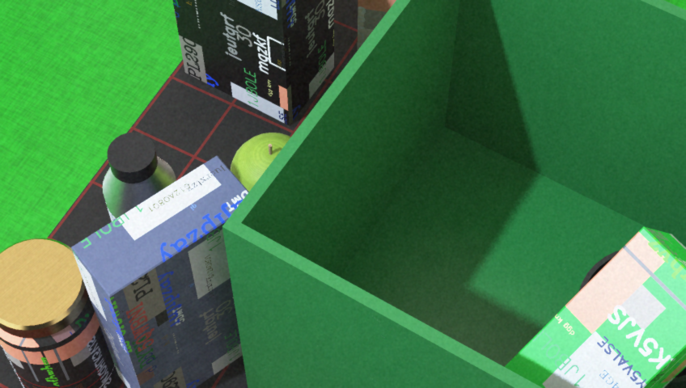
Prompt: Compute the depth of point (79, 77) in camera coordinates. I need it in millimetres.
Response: 1928 millimetres

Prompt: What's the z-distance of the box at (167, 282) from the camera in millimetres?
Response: 729 millimetres

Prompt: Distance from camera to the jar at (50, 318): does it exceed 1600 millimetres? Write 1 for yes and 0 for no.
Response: 0

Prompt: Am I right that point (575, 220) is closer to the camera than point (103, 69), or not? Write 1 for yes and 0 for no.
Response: 1

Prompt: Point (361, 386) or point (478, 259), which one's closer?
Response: point (361, 386)

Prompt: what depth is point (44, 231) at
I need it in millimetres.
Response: 1790 millimetres

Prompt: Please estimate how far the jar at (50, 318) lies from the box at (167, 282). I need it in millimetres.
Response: 79 millimetres

